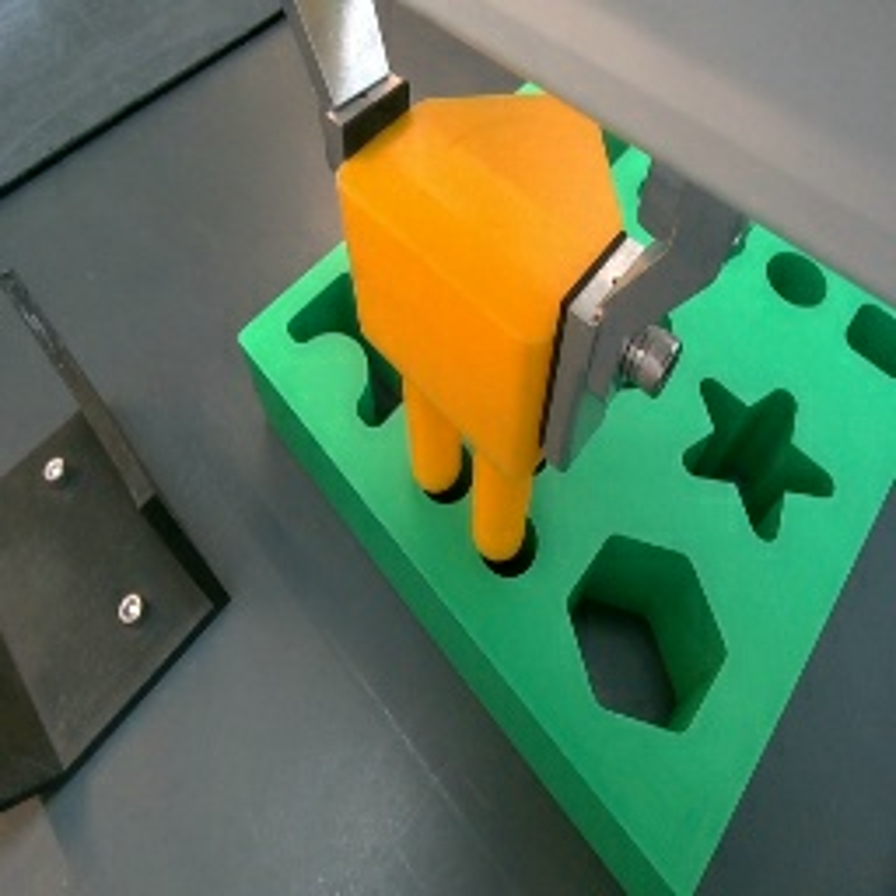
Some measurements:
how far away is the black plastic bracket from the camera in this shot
9.5 in.
